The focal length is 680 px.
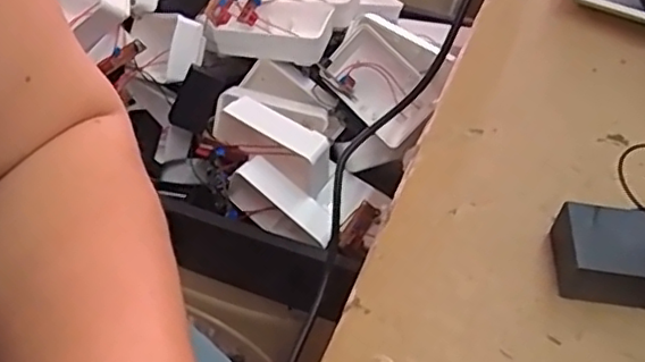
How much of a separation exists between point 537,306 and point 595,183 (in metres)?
0.068

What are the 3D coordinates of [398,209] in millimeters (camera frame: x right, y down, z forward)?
(28, 11, 259)

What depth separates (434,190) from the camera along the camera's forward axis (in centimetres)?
26.3

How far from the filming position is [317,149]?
498mm

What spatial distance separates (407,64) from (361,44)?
0.135ft

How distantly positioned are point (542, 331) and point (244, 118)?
1.069 feet

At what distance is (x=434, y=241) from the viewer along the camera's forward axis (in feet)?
0.815

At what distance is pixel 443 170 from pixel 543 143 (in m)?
0.046

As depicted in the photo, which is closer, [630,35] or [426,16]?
[630,35]

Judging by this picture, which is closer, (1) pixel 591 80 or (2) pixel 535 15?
(1) pixel 591 80

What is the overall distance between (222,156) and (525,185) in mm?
326

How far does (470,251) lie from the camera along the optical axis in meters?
0.246

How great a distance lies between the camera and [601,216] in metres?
0.239

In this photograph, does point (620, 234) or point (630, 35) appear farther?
point (630, 35)

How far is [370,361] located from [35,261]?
10.9 centimetres

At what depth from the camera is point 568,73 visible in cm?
31.8

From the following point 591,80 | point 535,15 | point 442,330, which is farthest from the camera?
point 535,15

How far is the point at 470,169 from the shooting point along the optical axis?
274mm

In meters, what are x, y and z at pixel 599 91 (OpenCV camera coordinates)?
(0.121, -0.040, 0.307)

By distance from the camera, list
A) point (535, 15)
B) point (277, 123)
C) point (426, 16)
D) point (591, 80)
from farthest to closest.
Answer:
point (426, 16) > point (277, 123) > point (535, 15) > point (591, 80)

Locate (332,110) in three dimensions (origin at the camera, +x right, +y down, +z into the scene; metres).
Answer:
(0.008, -0.057, 0.554)

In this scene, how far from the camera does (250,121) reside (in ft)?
1.667

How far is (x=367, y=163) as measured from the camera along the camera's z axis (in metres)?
0.568
